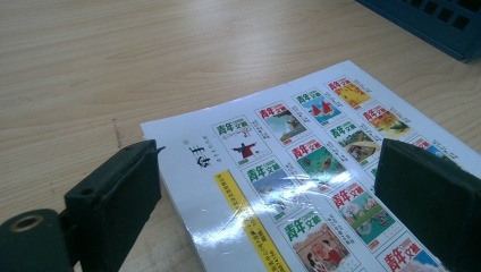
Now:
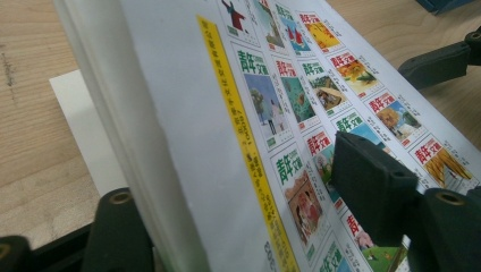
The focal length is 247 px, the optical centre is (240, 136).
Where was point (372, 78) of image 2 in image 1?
[405, 126]
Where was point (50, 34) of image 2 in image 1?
[144, 108]
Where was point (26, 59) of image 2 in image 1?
[129, 127]
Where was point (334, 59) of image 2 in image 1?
[366, 113]
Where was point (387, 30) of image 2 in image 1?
[417, 81]
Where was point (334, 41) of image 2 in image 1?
[365, 97]
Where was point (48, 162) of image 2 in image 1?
hidden
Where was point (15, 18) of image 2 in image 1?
[122, 99]
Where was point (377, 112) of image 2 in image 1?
hidden
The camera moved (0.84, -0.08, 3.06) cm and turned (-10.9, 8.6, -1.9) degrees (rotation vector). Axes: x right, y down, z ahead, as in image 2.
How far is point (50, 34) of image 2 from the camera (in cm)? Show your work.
Match in image 1: (144, 108)
Lens distortion: small
Without the rotation = (144, 108) rotated by (10.9, -8.6, 1.9) degrees = (95, 50)
Parallax in x = 95 - 50 = 45 px
Pixels from centre = 95 - 240 = -145 px
Depth = (focal length · move right - pixels from centre · move ahead) / parallax = (247 · 0.84 - (-145) · 3.06) / 45 = (207.48 - (-443.7)) / 45 = 651.18 / 45 = 14.5 cm
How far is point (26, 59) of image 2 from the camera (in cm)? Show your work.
Match in image 1: (129, 127)
Lens distortion: small
Without the rotation = (129, 127) rotated by (10.9, -8.6, 1.9) degrees = (78, 71)
Parallax in x = 78 - 26 = 52 px
Pixels from centre = 78 - 240 = -162 px
Depth = (focal length · move right - pixels from centre · move ahead) / parallax = (247 · 0.84 - (-162) · 3.06) / 52 = (207.48 - (-495.72)) / 52 = 703.2 / 52 = 13.5 cm
